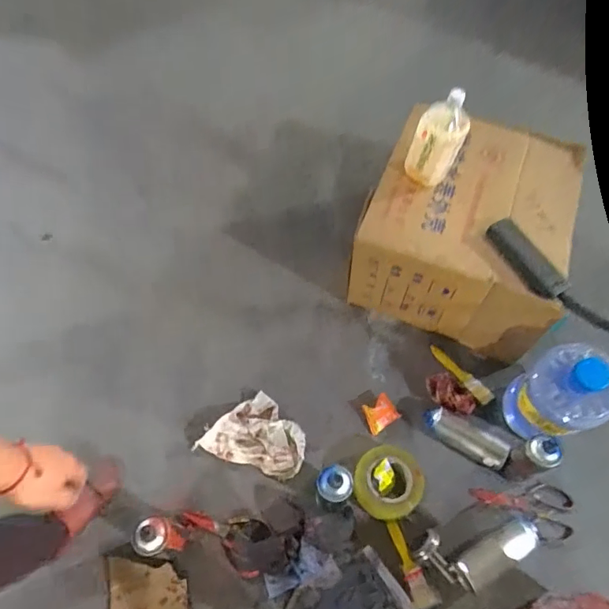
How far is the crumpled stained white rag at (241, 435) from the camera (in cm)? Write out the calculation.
Opposite edges: (204, 432), (301, 468)
Physical span ≈ 23.1 cm
Span in the image = √((301 − 204)² + (468 − 432)²) = 103 px
Focal length ≈ 480 px
Distance from the camera = focal length × physical span / span in the image = 480 × 23.1 / 103 = 107.7 cm
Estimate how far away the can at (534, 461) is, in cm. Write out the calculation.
Opposite edges: (498, 472), (560, 446)
Physical span ≈ 13.5 cm
Span in the image = √((560 − 498)² + (472 − 446)²) = 67 px
Distance from the camera = focal length × physical span / span in the image = 480 × 13.5 / 67 = 96.7 cm
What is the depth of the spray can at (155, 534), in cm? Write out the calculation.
Opposite edges: (131, 537), (186, 537)
Physical span ≈ 10.4 cm
Span in the image = 186 − 131 = 55 px
Distance from the camera = focal length × physical span / span in the image = 480 × 10.4 / 55 = 90.8 cm
